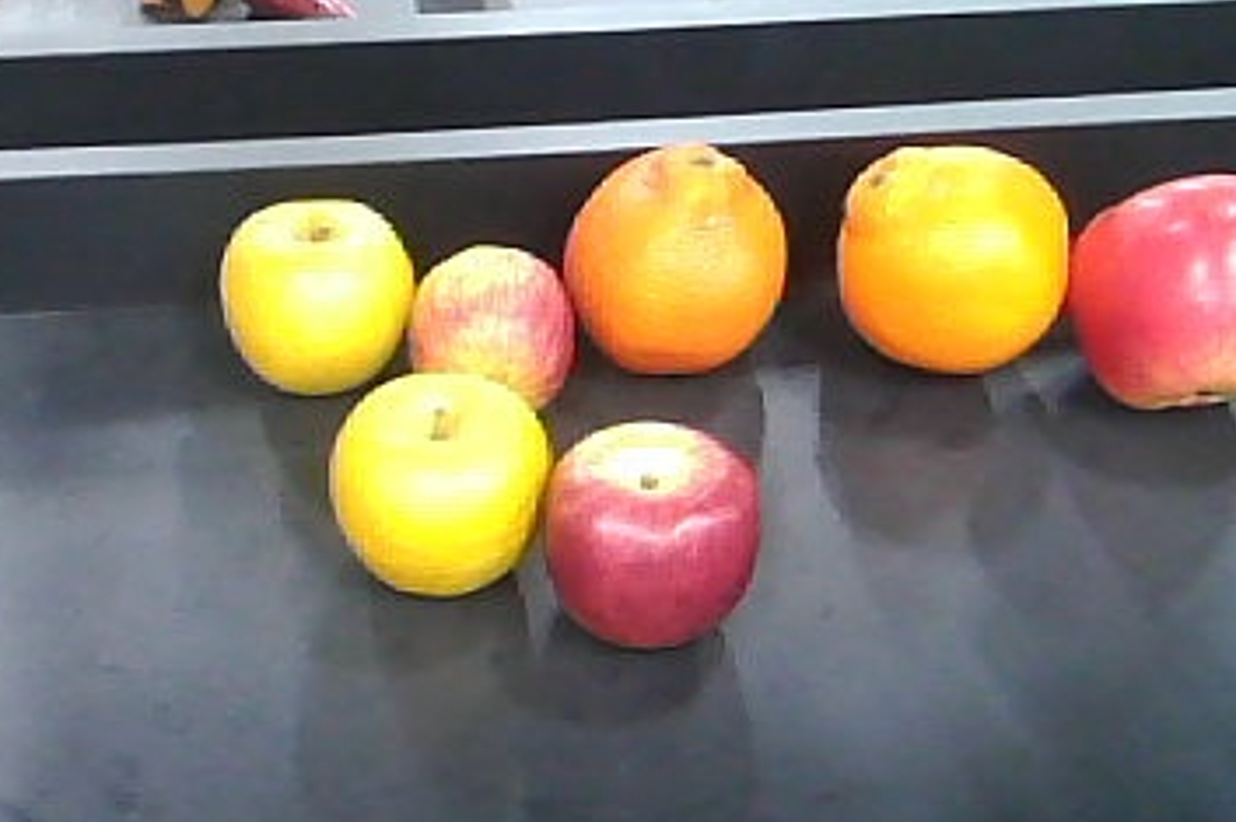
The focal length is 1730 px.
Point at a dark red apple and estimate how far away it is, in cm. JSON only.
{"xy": [649, 501], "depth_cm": 59.2}
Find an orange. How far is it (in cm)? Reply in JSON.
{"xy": [674, 264], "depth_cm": 69.5}
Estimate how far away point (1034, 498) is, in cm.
68.9
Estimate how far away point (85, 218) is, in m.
0.749
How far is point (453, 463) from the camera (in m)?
0.612
